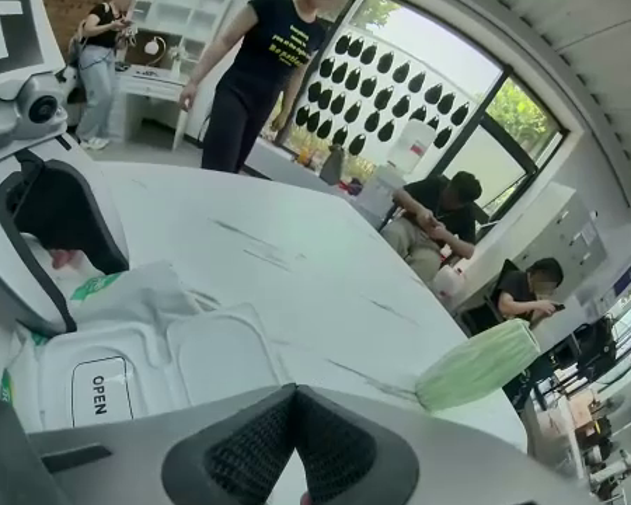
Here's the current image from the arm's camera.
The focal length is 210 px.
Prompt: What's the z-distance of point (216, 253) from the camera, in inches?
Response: 8.3 inches

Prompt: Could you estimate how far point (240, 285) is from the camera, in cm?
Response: 19.6 centimetres

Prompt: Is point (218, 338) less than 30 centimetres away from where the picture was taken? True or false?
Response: True

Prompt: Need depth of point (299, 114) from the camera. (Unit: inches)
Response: 89.7 inches

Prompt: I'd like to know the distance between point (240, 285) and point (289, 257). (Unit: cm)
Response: 8.6 centimetres

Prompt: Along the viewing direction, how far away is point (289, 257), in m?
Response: 0.267 metres

